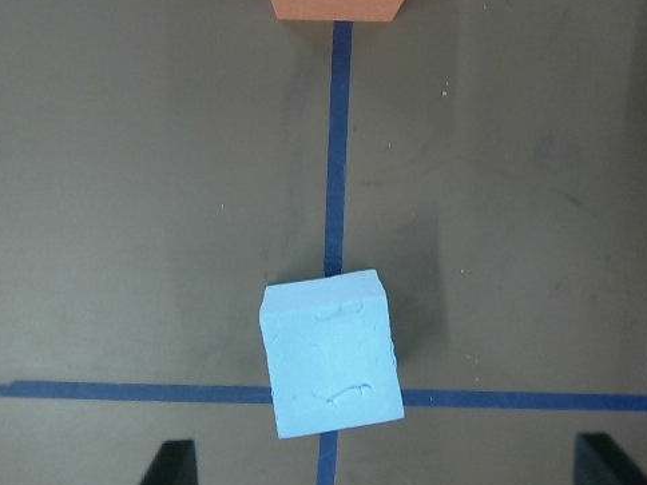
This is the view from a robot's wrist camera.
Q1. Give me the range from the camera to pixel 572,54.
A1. 28.5 centimetres

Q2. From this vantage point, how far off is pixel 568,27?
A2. 28.3 centimetres

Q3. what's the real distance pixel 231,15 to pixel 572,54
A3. 16.0 centimetres

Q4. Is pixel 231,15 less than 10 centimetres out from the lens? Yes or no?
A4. No

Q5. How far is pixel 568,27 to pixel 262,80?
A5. 14.6 centimetres

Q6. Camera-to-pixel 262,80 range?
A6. 28.4 centimetres

